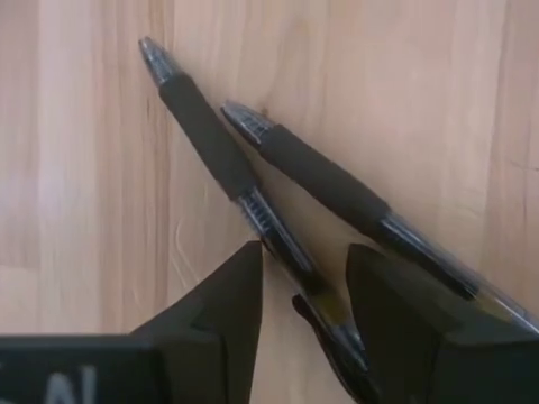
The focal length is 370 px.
longest side of the black pen at (331, 185) (cm) = 9.1
estimated depth of the black pen at (331, 185) (cm) = 9.0
